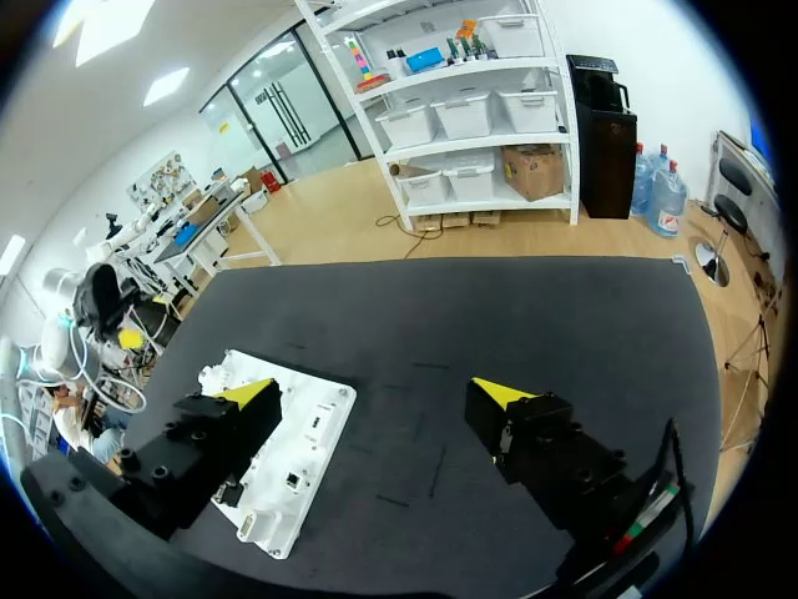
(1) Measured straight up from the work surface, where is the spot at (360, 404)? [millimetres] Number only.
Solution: 0
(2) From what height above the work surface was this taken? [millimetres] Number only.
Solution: 270
